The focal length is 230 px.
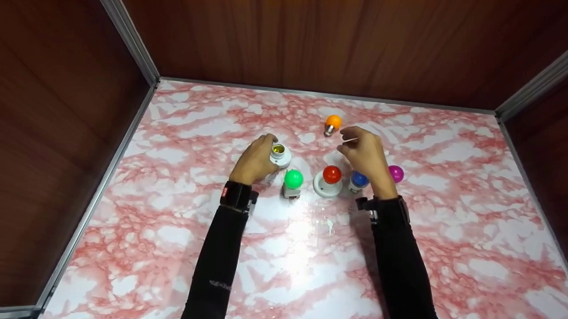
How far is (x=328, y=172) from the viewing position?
0.557 meters

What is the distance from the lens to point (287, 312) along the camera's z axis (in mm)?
474

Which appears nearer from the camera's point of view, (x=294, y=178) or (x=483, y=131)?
(x=294, y=178)

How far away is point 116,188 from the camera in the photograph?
588mm

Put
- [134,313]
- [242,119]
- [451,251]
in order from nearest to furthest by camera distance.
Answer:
[134,313] → [451,251] → [242,119]

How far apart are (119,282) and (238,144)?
16.22 inches

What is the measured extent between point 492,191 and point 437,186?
0.149 meters

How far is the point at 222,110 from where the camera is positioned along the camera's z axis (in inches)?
28.51

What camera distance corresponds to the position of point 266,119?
0.714 m

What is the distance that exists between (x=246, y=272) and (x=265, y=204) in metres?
0.159

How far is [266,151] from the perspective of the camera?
0.534 meters

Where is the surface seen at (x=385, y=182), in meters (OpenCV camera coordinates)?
(0.203, 0.041, 0.449)

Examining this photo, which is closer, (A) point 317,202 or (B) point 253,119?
(A) point 317,202

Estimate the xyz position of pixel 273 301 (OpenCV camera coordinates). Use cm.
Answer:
(-1.3, 28.9, 48.2)

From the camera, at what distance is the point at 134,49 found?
69.8 cm

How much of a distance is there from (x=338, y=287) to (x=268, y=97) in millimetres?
569

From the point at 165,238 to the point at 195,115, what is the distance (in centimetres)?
36.0

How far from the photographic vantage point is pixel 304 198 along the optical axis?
1.947 ft

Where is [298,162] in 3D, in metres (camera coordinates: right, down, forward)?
(0.052, 0.004, 0.645)

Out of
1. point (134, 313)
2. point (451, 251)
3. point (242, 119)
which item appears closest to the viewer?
point (134, 313)

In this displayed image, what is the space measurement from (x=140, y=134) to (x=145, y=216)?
249 mm

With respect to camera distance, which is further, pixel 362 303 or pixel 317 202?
pixel 317 202

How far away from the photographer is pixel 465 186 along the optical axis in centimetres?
62.8
